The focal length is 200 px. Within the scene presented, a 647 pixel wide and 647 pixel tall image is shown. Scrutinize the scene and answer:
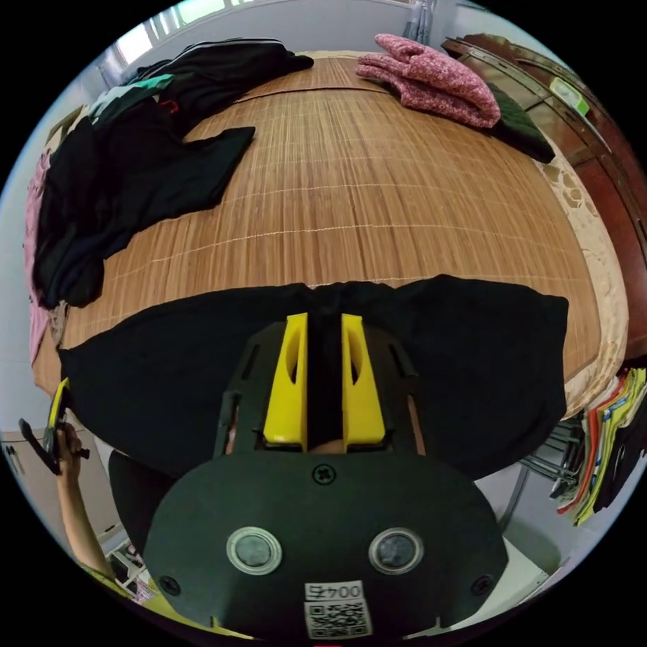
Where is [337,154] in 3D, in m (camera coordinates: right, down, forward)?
(0.025, -0.314, 0.284)

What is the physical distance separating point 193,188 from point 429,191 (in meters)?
0.428

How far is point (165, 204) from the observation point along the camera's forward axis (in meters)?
0.268

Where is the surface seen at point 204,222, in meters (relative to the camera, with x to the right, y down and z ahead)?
(-0.201, -0.170, 0.270)

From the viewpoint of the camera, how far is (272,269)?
24.9 centimetres

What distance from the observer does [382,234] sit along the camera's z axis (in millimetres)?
254

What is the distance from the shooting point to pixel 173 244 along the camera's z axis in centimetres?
26.8

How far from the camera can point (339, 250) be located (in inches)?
9.89

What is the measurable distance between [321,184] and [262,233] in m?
0.127

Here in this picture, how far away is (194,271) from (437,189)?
430mm

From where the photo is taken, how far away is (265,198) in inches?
10.66

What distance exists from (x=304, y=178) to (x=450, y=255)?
0.864 ft

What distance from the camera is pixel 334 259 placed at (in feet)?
0.818

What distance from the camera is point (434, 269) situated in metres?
0.243

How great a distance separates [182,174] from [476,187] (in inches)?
24.15

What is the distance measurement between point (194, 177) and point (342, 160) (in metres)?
0.289

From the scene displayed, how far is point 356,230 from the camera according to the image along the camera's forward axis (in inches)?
10.09

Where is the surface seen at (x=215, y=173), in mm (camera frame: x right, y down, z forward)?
(-204, -280, 270)
